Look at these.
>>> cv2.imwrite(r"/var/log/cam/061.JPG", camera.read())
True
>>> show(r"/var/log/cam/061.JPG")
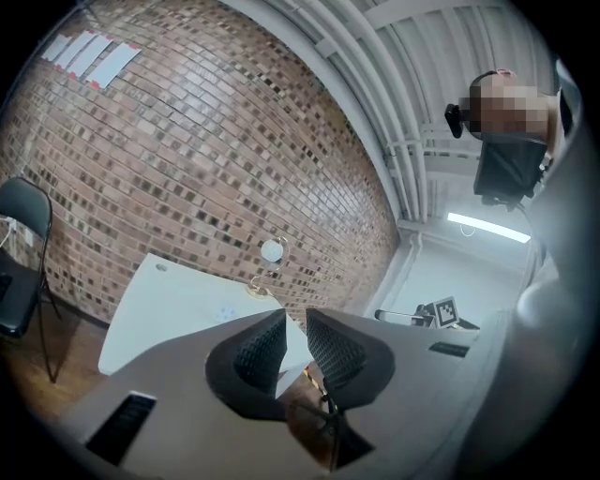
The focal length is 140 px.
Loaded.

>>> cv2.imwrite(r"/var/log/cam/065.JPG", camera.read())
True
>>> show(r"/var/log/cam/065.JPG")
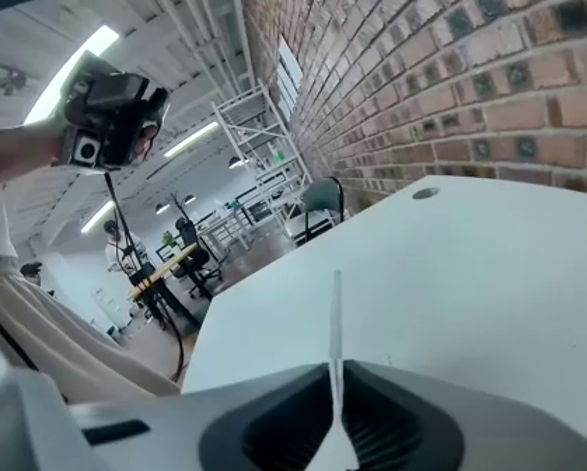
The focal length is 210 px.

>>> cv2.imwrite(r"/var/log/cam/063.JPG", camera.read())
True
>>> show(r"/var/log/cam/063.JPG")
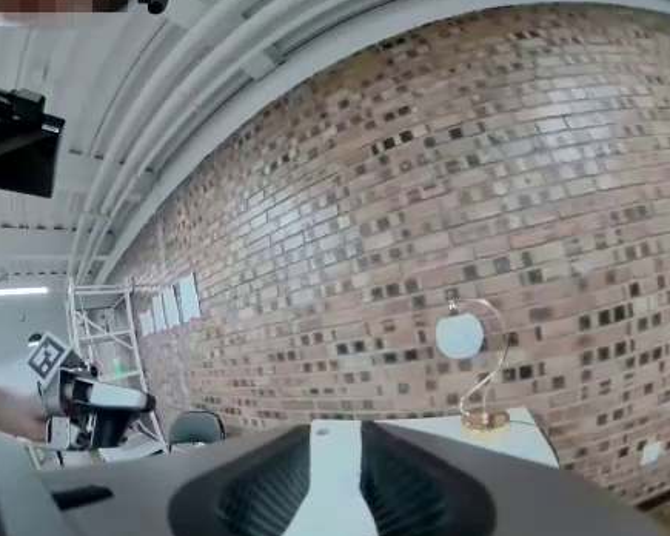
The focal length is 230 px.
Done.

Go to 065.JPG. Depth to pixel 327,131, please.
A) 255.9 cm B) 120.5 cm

B)

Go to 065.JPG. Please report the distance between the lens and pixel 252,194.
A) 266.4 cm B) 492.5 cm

B)

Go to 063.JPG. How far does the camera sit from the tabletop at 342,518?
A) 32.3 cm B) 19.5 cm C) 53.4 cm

A)

